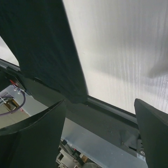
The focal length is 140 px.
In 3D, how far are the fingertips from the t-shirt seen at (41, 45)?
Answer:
0.146 m
